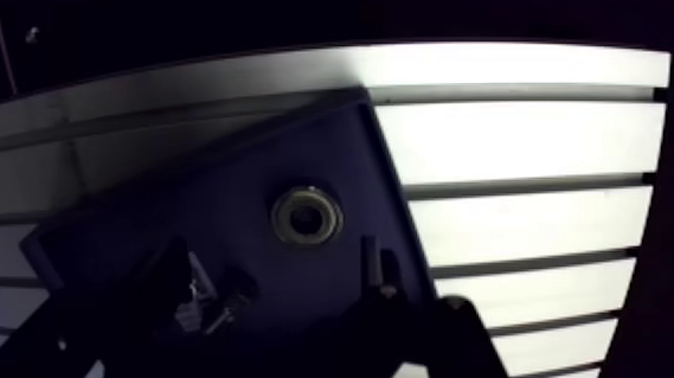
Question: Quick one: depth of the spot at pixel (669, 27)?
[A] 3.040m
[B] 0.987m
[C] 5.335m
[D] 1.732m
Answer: B

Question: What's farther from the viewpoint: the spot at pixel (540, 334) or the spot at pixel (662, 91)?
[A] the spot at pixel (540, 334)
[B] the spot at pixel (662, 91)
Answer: A

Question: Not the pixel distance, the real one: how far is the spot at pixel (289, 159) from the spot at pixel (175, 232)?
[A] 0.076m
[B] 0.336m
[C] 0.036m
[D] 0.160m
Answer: A

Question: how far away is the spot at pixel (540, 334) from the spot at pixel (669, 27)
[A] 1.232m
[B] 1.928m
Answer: A

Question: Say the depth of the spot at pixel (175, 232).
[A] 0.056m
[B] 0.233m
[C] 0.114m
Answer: B

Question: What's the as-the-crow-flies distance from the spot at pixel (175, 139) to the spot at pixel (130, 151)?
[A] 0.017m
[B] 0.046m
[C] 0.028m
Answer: C

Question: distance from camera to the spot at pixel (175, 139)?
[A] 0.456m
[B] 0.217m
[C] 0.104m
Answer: B

